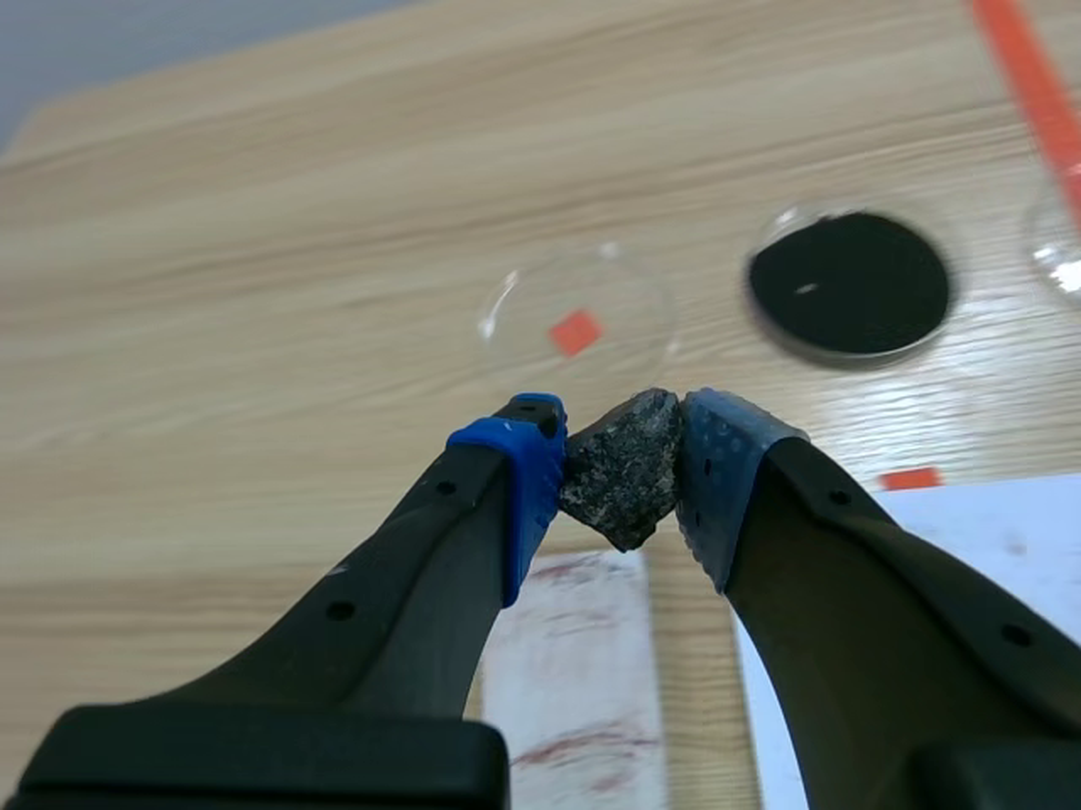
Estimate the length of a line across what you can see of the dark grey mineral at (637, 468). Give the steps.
Physical size ≈ 2.2 cm
Endpoints: (565, 463), (676, 472)
Size in the image = √((676 − 565)² + (472 − 463)²) = 111 px
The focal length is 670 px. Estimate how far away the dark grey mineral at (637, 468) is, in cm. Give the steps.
Distance = focal length × physical size / size in the image = 670 × 2.2 / 111 = 13.3 cm
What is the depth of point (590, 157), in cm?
35.0
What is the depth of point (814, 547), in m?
0.091
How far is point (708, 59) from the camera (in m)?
0.363
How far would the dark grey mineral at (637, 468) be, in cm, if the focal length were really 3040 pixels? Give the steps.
Distance = focal length × physical size / size in the image = 3040 × 2.2 / 111 = 60.3 cm
